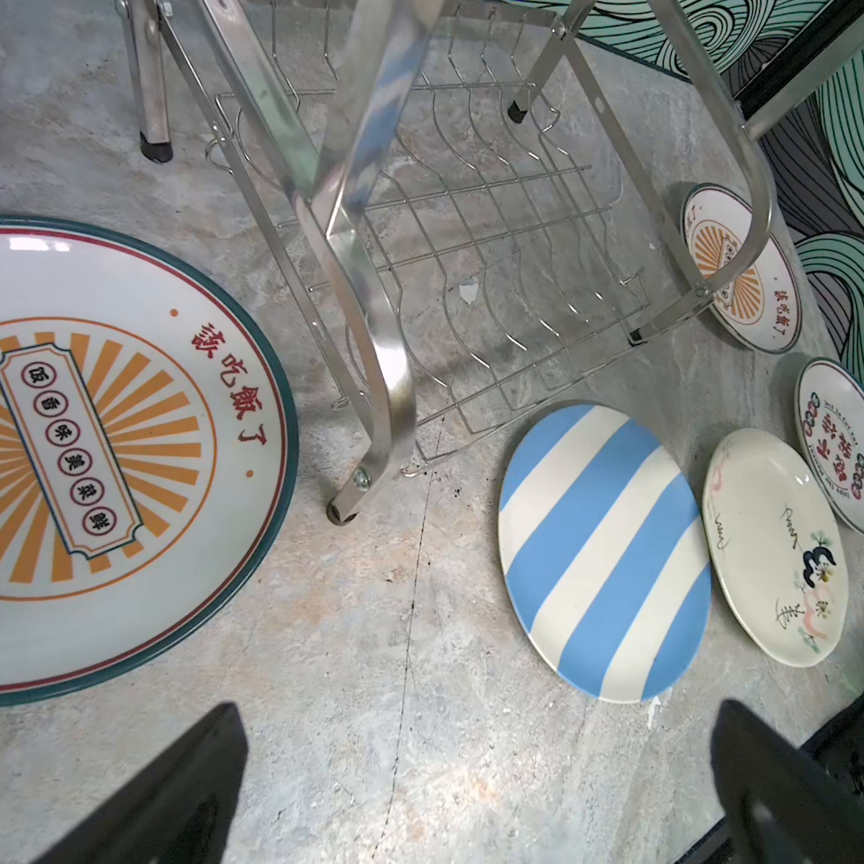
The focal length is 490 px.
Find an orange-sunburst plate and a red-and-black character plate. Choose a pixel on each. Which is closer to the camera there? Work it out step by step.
Orange-sunburst plate: pixel (37, 456), depth ≈ 22.0 cm
Red-and-black character plate: pixel (849, 448), depth ≈ 58.6 cm
Compare the depths: 22.0 < 58.6
Closer to the camera: orange-sunburst plate
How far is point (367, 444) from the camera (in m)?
0.30
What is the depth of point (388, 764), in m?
0.26
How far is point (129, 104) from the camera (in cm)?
28.8
